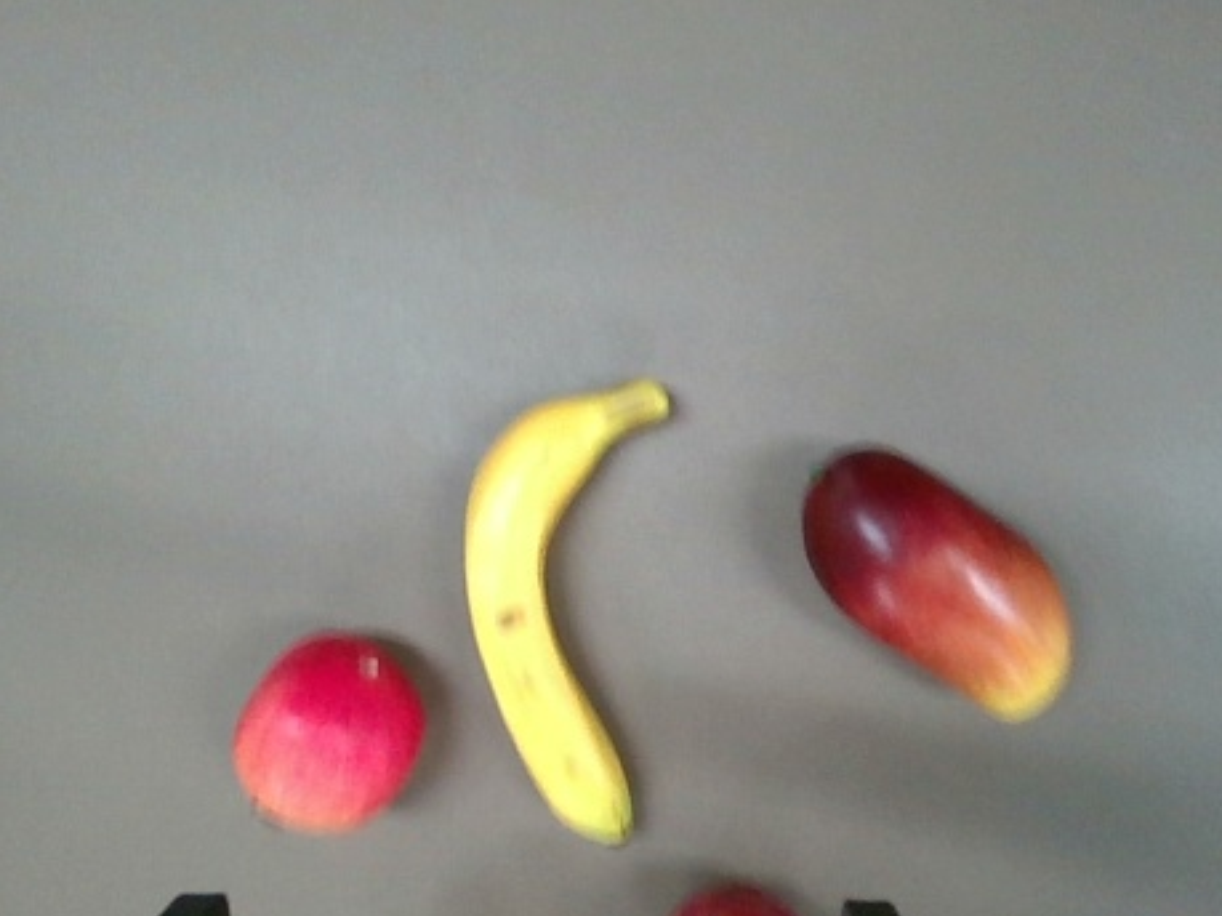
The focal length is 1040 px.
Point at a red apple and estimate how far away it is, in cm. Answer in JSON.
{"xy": [334, 722], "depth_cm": 40.3}
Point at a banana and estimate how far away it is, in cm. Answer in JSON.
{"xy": [552, 446], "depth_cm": 40.8}
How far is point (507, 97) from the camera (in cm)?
42.7
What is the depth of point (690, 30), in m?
0.41
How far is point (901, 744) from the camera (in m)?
0.43
